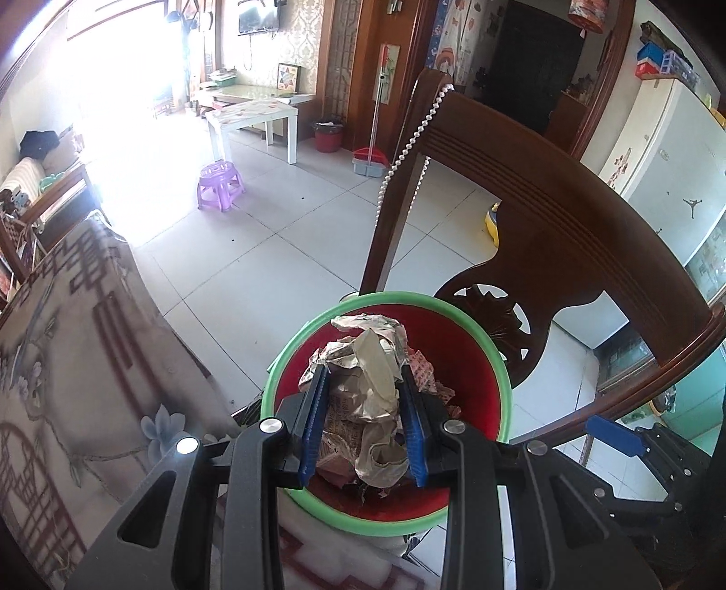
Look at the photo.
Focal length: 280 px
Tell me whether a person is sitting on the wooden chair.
No, nobody is sitting on the chair.
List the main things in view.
Gripper, bin, crumpled wrapper, wooden chair, table, stool, fridge
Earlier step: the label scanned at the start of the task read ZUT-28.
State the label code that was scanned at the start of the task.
ZUT-28
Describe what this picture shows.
A black and blue gripper holds a crumpled wrapper over a round bin beside a dark wooden chair and a covered table in a tiled room.
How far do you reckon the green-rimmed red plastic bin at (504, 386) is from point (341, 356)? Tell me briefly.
Best guess: 20.5 cm.
